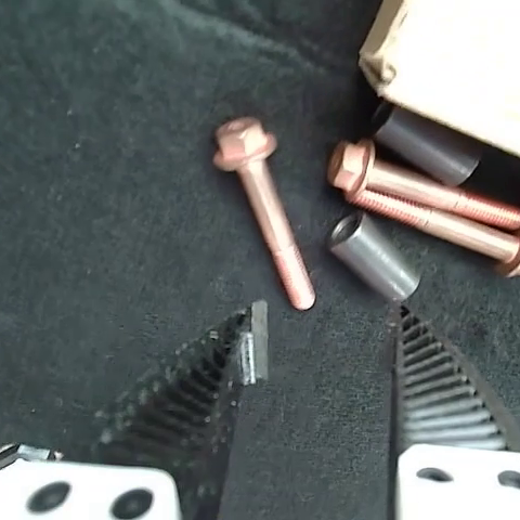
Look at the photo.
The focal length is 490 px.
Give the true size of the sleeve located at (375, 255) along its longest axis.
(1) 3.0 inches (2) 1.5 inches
(2)

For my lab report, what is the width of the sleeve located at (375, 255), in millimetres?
16 millimetres

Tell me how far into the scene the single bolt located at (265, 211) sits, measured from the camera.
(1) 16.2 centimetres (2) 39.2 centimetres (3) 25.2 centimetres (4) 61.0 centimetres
(1)

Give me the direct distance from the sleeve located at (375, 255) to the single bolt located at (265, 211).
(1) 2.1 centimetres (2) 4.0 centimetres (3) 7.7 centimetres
(2)

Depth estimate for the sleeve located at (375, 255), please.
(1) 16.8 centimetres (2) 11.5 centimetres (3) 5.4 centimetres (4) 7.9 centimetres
(1)

